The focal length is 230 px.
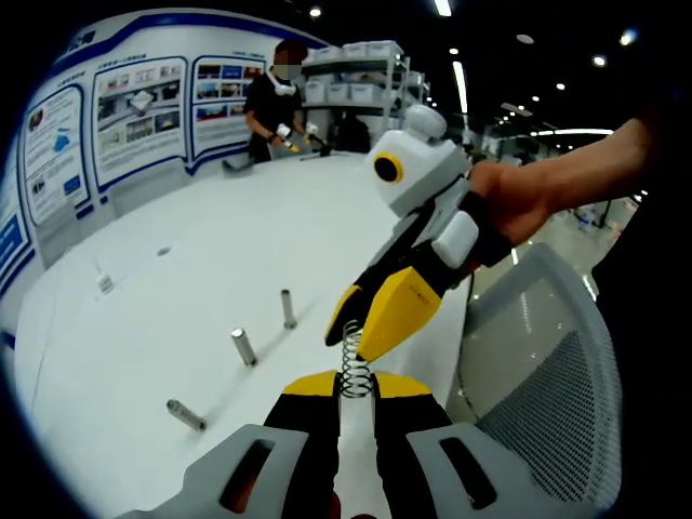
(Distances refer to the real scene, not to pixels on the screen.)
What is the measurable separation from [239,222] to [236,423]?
48.2cm

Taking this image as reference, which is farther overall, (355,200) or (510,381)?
(355,200)

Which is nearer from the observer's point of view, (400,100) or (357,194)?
(357,194)

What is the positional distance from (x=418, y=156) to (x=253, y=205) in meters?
0.588

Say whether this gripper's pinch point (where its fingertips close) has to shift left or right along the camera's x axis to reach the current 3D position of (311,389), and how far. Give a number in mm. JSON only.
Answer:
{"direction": "left", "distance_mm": 19}

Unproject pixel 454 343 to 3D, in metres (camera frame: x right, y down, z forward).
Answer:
(0.141, 0.106, 0.275)

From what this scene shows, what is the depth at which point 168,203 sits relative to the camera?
666 millimetres

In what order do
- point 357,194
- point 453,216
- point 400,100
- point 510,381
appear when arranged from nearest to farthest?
point 453,216 < point 510,381 < point 357,194 < point 400,100

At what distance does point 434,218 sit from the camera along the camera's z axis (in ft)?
0.476

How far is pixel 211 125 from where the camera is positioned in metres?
1.669

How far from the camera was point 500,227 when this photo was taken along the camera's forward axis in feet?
0.577

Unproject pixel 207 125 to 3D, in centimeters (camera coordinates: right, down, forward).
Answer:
(-141.2, -136.9, 162.5)

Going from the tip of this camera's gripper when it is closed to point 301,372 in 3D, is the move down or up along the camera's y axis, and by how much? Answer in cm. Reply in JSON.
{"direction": "down", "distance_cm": 6.1}

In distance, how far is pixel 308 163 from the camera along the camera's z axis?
3.980ft

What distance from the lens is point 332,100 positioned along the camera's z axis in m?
2.178

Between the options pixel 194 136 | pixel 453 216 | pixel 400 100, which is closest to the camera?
pixel 453 216

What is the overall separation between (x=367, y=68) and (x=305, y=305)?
2.826 metres

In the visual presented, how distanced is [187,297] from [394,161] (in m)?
0.354

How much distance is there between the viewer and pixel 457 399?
220 millimetres

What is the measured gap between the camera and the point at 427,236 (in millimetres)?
129

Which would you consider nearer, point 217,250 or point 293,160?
point 217,250

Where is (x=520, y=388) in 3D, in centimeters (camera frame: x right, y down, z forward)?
(18.7, 13.6, 17.3)

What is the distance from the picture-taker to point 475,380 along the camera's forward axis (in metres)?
0.237

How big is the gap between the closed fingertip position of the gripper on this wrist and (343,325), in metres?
0.040

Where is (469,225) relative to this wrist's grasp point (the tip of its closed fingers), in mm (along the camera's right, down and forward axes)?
(69, -83, 10)

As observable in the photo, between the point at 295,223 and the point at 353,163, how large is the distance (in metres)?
0.888

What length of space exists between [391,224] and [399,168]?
41.4 cm
